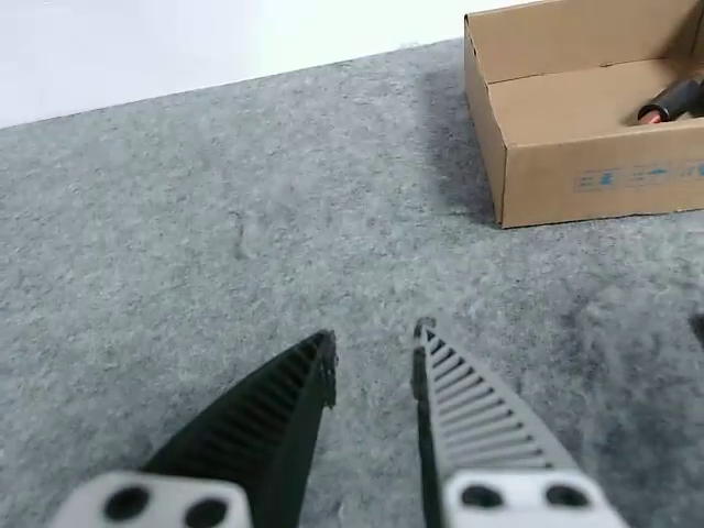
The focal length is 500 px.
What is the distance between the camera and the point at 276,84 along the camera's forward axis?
41.6 centimetres

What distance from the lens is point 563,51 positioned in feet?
1.098

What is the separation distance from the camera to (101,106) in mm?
444

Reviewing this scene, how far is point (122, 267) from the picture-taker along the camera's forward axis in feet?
0.963

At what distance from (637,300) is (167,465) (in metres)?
0.208

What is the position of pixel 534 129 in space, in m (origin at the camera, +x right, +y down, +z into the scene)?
(0.113, -0.083, 0.310)

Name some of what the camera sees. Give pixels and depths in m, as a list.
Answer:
- box [583,165]: 0.227 m

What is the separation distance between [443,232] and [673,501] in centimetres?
15.2

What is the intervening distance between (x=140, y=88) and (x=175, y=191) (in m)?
0.157

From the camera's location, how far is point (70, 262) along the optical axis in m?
0.305

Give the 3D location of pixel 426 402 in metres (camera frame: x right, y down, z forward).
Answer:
(0.015, 0.029, 0.103)

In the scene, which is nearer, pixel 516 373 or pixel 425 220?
pixel 516 373

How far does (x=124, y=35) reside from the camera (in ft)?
1.317

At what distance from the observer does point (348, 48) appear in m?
0.418

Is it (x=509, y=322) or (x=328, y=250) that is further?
(x=328, y=250)

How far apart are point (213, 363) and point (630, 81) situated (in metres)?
0.312

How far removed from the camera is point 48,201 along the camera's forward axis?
1.163 ft

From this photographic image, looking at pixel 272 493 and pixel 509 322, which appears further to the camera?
pixel 509 322
